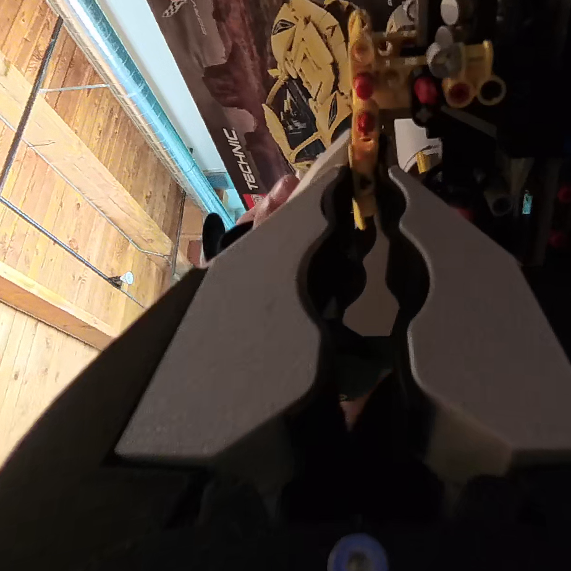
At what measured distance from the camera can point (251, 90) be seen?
0.531 meters

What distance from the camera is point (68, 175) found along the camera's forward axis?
15.122ft

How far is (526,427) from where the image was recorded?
6.5cm

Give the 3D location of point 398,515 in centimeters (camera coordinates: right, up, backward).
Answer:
(4.2, -7.9, -18.3)

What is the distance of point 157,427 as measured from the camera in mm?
74

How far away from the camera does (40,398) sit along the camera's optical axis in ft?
14.078

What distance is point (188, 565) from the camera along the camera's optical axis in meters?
0.056

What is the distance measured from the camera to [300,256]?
0.099 m

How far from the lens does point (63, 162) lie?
173.29 inches

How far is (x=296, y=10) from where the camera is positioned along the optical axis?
437 mm
